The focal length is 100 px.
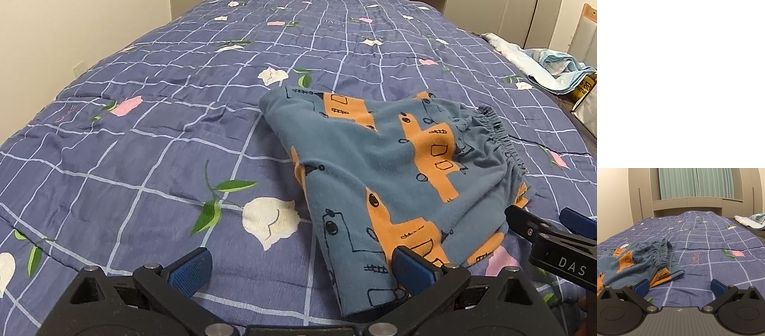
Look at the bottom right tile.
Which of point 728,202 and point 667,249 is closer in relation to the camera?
point 667,249

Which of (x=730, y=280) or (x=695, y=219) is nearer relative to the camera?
(x=730, y=280)

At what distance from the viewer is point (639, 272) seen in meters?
0.16

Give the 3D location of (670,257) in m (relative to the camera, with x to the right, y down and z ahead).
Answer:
(-0.021, 0.011, 0.190)

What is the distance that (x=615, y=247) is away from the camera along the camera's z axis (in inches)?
14.86

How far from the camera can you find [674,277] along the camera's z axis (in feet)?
0.52

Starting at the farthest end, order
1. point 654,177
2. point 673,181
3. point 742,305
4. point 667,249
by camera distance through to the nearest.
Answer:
point 673,181, point 654,177, point 667,249, point 742,305

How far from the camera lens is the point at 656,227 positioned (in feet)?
2.12

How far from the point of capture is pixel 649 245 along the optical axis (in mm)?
209

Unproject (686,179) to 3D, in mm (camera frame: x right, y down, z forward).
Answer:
(136, -1693, 1771)

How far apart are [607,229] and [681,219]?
1.29 metres

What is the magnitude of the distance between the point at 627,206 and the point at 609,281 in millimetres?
2124

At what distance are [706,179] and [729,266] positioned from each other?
2340mm

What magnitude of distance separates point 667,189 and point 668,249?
7.561ft

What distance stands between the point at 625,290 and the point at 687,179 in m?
2.43

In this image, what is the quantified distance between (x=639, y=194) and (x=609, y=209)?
0.74m

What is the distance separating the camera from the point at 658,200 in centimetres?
169.3

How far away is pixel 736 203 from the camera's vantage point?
1.47 meters

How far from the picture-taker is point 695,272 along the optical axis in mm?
173

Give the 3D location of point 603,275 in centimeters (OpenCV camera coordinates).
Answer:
(-17.3, 4.9, 15.8)

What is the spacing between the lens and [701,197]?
5.124 feet

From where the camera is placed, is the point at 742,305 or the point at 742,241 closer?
the point at 742,305

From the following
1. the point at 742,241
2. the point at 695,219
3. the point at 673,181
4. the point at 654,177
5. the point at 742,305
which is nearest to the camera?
the point at 742,305
